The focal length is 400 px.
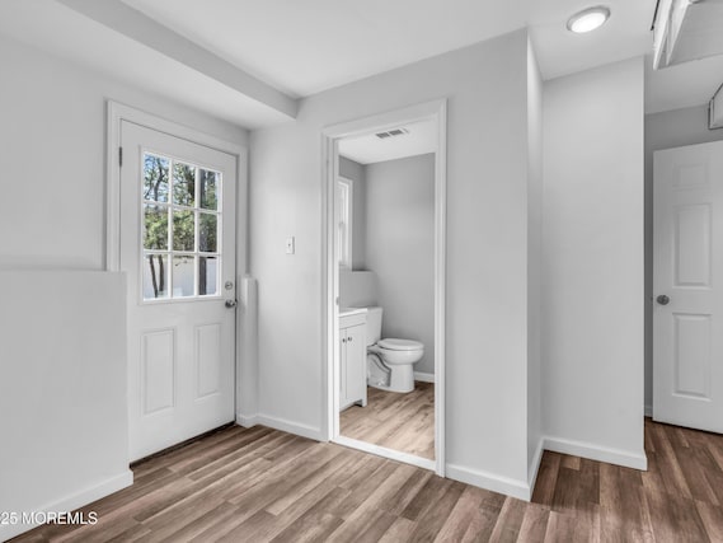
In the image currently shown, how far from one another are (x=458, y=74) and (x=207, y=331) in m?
2.25

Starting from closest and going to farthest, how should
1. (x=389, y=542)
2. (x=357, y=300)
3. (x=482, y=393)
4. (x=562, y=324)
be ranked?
(x=389, y=542) < (x=482, y=393) < (x=562, y=324) < (x=357, y=300)

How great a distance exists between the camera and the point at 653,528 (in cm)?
168

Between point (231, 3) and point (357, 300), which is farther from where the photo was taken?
point (357, 300)

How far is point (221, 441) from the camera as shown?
2.67 m

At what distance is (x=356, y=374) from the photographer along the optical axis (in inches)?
128

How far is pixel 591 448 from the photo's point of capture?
2.34 meters

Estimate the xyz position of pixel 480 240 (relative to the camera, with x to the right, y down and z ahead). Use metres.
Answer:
(0.63, -0.16, 2.05)

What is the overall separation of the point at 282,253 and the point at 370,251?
1741 mm

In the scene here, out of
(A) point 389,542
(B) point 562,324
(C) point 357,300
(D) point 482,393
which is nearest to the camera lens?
(A) point 389,542

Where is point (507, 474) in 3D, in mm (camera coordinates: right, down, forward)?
(740, 1027, 1973)

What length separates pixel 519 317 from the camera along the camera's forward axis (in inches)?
76.6

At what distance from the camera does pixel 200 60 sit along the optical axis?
2157 millimetres

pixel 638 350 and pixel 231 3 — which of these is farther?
pixel 638 350

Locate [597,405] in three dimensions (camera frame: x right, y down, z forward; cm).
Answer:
(143, 81, 234)

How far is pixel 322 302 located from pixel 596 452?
6.29ft

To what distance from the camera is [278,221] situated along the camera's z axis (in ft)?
9.39

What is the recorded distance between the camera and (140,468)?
2.30m

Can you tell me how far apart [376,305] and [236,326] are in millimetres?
1813

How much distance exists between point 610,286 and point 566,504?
122 cm

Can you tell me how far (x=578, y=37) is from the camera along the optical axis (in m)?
2.00

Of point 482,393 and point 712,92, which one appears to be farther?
point 712,92

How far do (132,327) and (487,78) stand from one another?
2399 millimetres
